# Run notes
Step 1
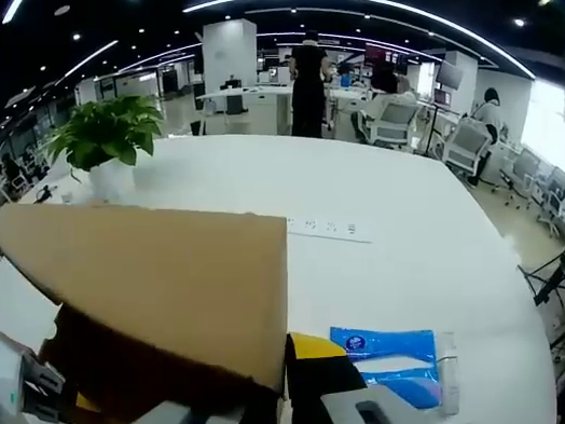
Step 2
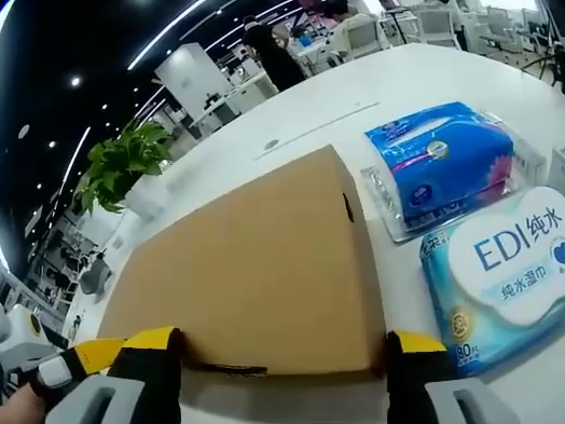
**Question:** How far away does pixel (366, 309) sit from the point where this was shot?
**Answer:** Roughly 3.1 inches

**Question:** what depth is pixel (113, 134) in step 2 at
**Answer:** Roughly 184.8 inches

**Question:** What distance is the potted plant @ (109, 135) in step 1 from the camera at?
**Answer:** Roughly 17.2 inches

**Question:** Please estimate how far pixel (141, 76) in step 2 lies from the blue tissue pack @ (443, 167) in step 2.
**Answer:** Roughly 240.1 inches

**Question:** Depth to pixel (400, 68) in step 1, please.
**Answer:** Roughly 92.0 inches

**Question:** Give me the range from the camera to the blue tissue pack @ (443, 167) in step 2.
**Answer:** Roughly 5.8 inches

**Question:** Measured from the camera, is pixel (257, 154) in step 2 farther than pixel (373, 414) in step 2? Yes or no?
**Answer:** Yes

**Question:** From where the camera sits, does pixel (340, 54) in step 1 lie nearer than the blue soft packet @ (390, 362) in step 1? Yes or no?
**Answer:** No

